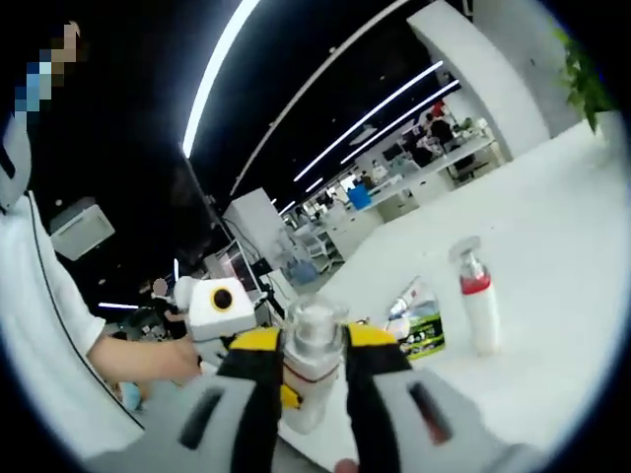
distance pixel x=230, y=249 and pixel x=303, y=193
(in cm)
Answer:
Just about 546.9 cm.
is pixel x=230, y=249 further away than 100 cm from cam
Answer:
Nope.
Tell me if pixel x=468, y=295 is nearer to the camera than 8 cm.
Answer:
Nope.
Tell me the distance from the camera to pixel x=403, y=367. (in cm)
Answer:
It's about 6.1 cm away.
